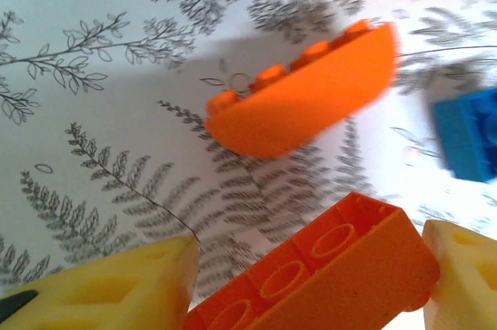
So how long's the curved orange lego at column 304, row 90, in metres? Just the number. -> 0.060
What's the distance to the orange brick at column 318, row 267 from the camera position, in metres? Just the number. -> 0.082
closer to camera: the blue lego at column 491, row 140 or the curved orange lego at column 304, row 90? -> curved orange lego
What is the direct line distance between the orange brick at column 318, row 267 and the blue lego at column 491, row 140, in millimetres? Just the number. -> 84
